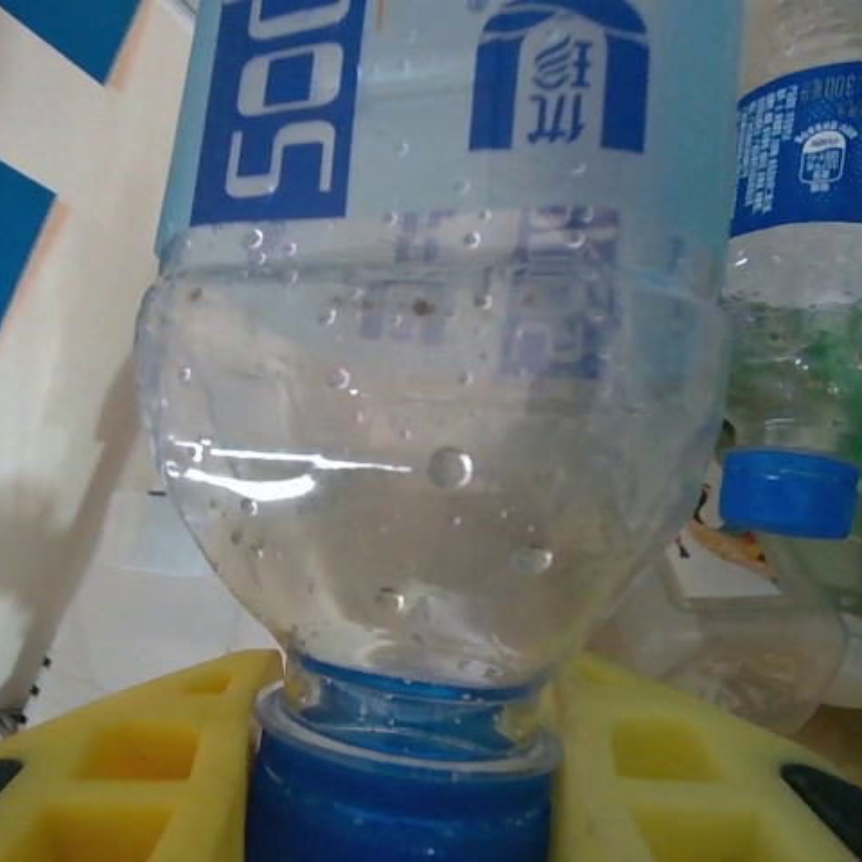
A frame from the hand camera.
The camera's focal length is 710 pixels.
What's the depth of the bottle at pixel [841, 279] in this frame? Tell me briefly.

I'd estimate 16.3 cm.

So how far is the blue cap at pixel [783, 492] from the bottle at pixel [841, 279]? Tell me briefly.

Looks like 5.2 cm.

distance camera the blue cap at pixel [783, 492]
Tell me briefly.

It's about 16.8 cm away.

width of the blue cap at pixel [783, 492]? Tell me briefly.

I'd estimate 2.0 cm.

